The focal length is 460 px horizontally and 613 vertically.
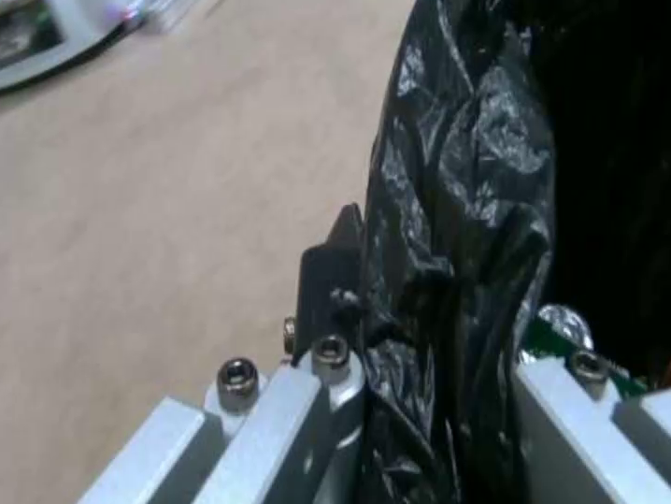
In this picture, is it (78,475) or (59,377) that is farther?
(59,377)

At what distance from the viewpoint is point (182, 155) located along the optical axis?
78.4cm

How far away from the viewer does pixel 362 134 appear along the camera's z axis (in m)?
0.73

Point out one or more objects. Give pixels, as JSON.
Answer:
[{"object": "crinkled black liner", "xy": [458, 213]}]

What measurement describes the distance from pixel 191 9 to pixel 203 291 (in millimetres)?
720

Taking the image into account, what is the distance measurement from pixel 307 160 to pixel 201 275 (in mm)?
216

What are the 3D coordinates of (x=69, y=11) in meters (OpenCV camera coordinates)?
(-0.587, -0.398, 0.968)

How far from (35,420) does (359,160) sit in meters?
0.51

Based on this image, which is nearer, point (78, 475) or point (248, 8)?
point (78, 475)

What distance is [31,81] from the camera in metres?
1.05

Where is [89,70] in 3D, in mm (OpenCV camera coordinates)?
(-574, -317, 1027)

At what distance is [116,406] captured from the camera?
1.752ft

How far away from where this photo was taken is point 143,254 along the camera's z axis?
667 mm

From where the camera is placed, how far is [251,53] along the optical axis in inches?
36.81

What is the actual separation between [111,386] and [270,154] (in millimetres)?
354

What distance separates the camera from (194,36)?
102.2cm

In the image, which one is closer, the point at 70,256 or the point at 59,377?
the point at 59,377

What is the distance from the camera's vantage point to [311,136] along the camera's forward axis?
0.75 m
